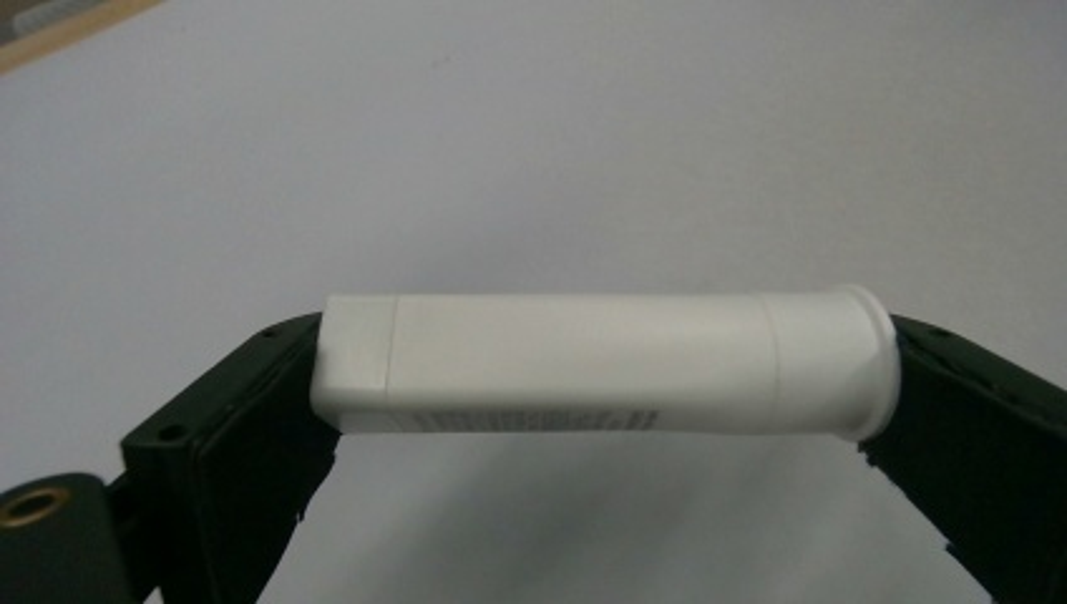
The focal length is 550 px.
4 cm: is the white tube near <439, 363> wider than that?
nope

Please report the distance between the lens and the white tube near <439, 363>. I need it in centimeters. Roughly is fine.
Roughly 8 cm from the viewpoint.

